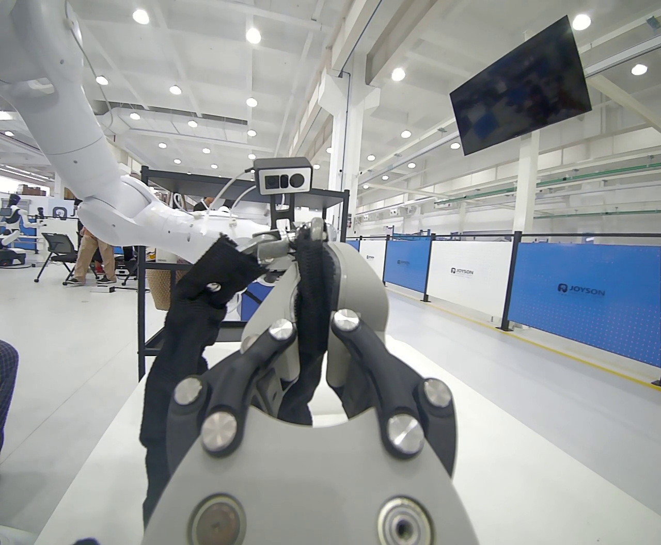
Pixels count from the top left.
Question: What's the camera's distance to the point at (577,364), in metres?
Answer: around 1.975 metres

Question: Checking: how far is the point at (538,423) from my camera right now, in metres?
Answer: around 1.271 metres

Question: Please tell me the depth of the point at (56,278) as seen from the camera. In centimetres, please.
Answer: around 383.2 centimetres

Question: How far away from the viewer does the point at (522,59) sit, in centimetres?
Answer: around 235.0 centimetres

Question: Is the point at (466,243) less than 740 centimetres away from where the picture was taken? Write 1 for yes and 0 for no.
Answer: 1

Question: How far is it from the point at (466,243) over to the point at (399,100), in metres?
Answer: around 2.429 metres

